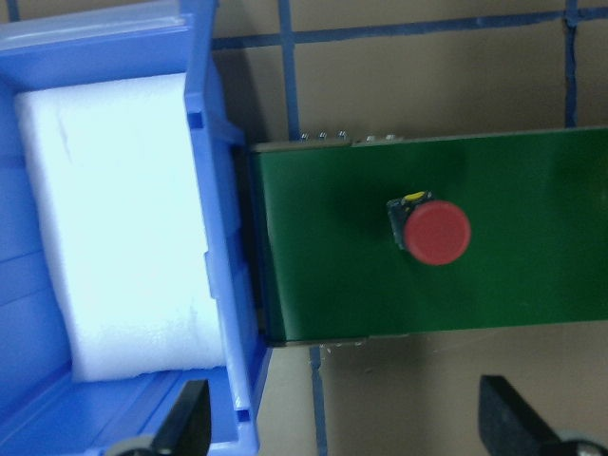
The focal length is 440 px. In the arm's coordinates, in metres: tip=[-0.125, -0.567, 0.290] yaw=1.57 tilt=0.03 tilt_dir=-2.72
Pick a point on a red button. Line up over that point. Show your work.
Red button: at (438, 227)
Spot straight below the gripper: (327, 280)
Offset right in the picture ~ 0.072 m
Offset up in the picture ~ 0.046 m
Picture right, in the arm's axes = (cos(yaw), sin(yaw)) = (cos(1.57), sin(1.57)) = (0.001, 1.000)
Picture up, in the arm's axes = (-sin(yaw), cos(yaw)) = (-1.000, 0.001)
Move = offset right * picture right + offset up * picture up = 0.072 * (0.001, 1.000) + 0.046 * (-1.000, 0.001) = (-0.046, 0.072) m
Goal = tip + move = (-0.125, -0.567) + (-0.046, 0.072) = (-0.171, -0.495) m
Distance to move = sqrt((-0.046)**2 + 0.072**2) = 0.085 m
Lined up before the move (within 0.02 m)? 0.085 >= 0.02, so no
